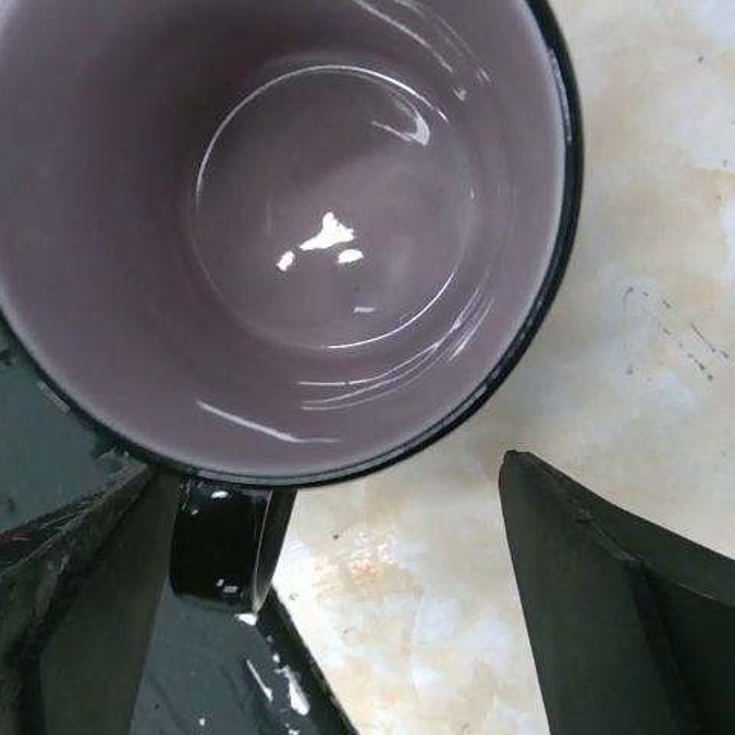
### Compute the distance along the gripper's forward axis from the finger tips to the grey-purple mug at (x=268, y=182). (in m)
Around 0.044 metres to go.

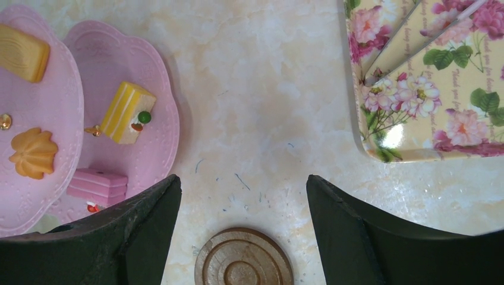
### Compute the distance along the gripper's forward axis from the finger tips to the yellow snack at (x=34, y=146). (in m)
Around 0.054 metres to go.

